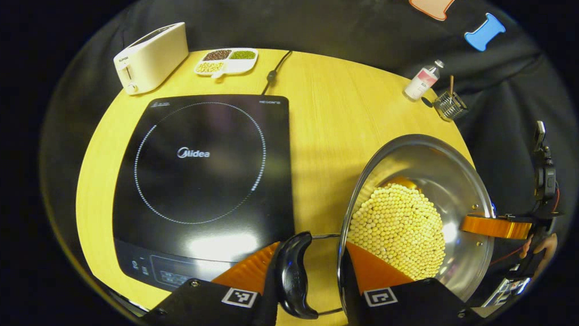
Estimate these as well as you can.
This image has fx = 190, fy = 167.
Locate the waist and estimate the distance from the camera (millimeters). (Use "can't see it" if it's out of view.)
can't see it
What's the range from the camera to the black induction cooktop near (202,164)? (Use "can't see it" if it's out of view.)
226 millimeters.
